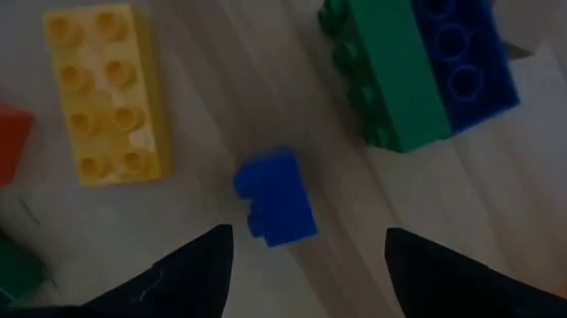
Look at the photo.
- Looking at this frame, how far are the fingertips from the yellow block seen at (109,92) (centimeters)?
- 9.1 cm.
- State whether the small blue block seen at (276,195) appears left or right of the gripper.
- Left.
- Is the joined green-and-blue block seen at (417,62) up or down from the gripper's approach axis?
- Up.
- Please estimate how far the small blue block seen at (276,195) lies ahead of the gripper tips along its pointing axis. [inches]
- 0.6 in.
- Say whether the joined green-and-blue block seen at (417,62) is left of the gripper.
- Nope.
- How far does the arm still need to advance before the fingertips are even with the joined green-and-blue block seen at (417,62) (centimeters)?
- 2.5 cm.
